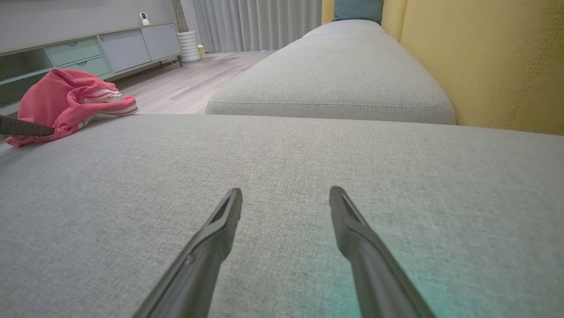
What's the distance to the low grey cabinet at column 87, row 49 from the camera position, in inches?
~67.8 inches
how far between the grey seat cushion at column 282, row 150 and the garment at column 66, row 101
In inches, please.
~15.0 inches
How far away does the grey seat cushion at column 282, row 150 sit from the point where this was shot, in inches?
~8.0 inches
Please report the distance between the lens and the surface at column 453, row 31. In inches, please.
~19.6 inches
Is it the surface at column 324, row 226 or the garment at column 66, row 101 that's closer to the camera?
The surface at column 324, row 226
